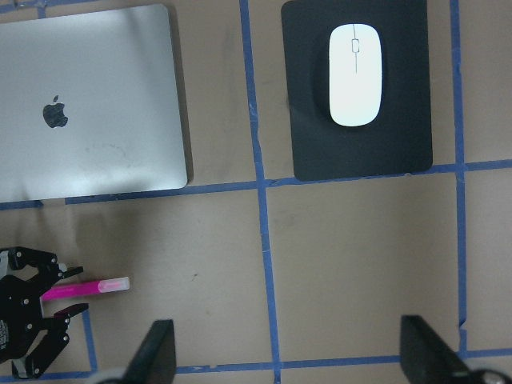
Along the gripper's pointing direction, would the white mouse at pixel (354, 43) lie beyond a 30 inches advance? Yes or no?
Answer:
No.
In the left-right direction, how far is the white mouse from the fingers (inches)? Digits only. Use signs: + is left.
Answer:
-3.7
